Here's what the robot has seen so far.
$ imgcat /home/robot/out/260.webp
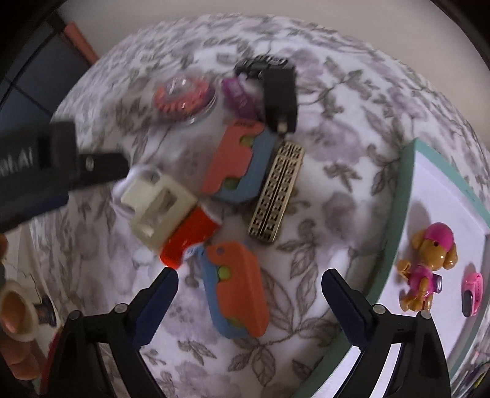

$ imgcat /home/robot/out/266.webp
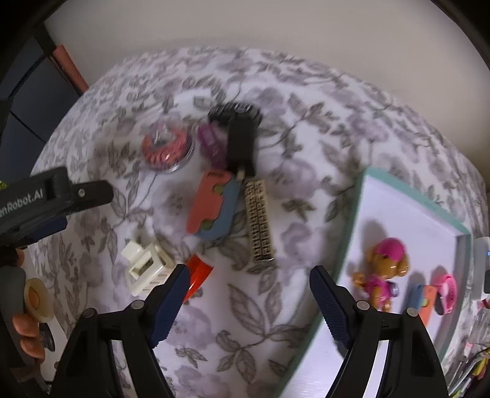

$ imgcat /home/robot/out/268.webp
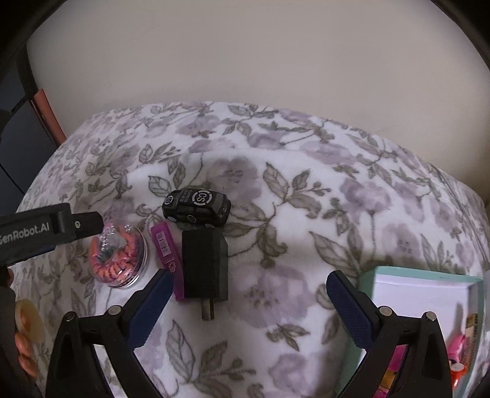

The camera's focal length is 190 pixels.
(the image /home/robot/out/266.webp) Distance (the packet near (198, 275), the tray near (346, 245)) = 13.8 cm.
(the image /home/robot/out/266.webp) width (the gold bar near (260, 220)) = 2.0 cm.
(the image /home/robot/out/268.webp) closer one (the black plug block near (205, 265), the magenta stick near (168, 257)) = The black plug block.
